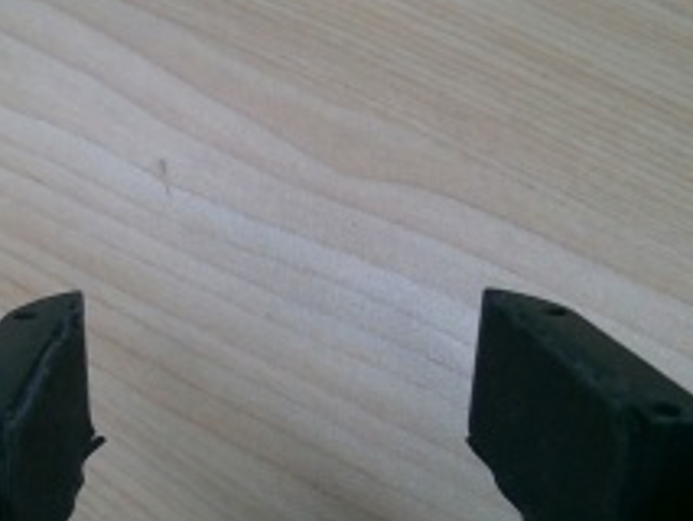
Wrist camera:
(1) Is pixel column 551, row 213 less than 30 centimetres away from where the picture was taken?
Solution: Yes.
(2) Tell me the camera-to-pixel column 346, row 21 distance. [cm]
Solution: Its depth is about 18.5 centimetres.
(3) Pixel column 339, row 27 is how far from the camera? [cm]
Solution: About 18.3 centimetres.
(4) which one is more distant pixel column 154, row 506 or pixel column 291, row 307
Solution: pixel column 291, row 307
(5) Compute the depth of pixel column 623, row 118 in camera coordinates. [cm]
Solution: 17.8 centimetres.
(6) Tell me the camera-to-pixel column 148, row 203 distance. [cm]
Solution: Approximately 15.5 centimetres.
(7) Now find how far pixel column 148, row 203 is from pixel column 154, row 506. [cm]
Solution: Best guess: 6.6 centimetres.
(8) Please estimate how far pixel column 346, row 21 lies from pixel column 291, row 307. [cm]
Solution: The distance is about 8.0 centimetres.
